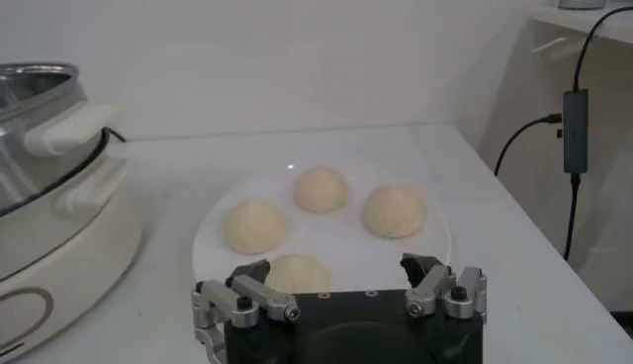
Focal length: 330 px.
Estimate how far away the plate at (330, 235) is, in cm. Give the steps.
Physical size ≈ 31.9 cm
Edges: (201, 224), (447, 224)
Apparent size = 447 - 201 = 246 px
Distance from the camera = focal length · physical size / apparent size = 330 · 31.9 / 246 = 42.8 cm
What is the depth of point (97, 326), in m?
0.329
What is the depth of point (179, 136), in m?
0.718
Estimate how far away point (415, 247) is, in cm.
39.4
